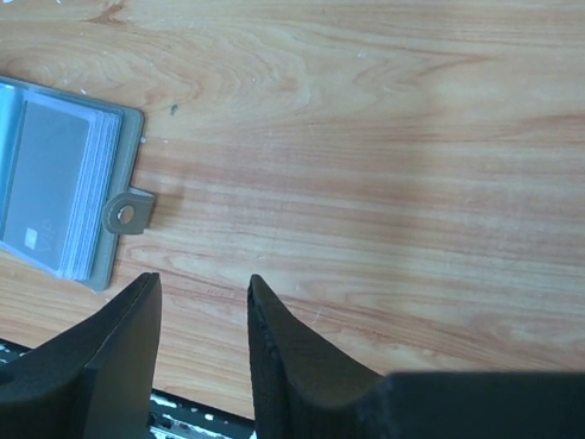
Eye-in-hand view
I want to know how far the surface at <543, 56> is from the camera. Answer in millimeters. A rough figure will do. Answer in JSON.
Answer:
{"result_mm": 221}
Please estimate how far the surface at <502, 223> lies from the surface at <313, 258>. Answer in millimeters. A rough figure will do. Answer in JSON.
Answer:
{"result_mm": 83}
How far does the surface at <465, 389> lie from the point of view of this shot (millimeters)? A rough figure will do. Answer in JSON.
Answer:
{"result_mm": 34}
